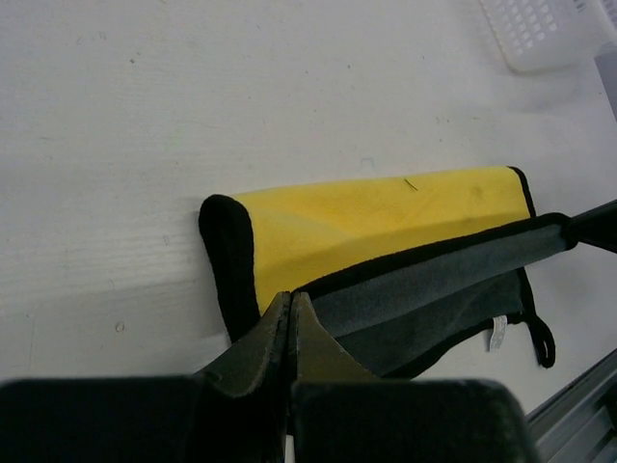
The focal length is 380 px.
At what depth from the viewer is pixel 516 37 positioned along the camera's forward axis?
1.375 feet

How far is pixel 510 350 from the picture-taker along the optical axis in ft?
1.055

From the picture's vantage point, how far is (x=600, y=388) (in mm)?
379

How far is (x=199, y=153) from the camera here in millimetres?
214

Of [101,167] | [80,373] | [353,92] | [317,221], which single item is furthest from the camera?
[353,92]

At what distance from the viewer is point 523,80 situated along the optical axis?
0.457m

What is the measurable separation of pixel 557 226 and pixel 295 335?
29.0cm

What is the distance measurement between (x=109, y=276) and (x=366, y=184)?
0.545 ft

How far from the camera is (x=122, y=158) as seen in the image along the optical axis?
0.629 feet

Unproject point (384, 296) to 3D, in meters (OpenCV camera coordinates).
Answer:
(0.037, 0.033, 0.203)

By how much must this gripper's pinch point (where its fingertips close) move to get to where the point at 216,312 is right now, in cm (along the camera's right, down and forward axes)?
(-4.4, 1.7, 5.1)

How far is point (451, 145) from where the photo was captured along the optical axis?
34.6 centimetres

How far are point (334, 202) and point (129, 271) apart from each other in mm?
125

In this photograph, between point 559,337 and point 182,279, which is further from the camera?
point 559,337

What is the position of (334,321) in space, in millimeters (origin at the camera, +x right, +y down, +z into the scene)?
(9, 42, 181)

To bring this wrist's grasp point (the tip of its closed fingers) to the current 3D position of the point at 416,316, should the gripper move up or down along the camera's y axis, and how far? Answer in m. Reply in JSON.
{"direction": "down", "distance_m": 0.033}

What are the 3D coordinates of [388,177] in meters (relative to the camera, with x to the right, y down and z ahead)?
(0.053, -0.041, 0.273)

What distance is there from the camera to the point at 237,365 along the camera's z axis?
3.11 inches

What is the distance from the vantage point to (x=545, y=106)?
47.3cm

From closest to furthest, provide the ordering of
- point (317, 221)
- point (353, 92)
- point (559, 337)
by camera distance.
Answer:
1. point (317, 221)
2. point (353, 92)
3. point (559, 337)

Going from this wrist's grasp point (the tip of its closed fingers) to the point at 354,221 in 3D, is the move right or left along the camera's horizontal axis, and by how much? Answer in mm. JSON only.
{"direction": "right", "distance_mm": 34}

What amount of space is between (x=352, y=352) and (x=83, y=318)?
14.6 cm

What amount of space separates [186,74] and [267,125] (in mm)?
56

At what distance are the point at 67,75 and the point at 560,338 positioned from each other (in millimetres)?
447

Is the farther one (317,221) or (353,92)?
(353,92)

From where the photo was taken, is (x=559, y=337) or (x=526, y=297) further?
(x=559, y=337)

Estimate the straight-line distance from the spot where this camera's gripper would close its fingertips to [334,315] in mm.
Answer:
39
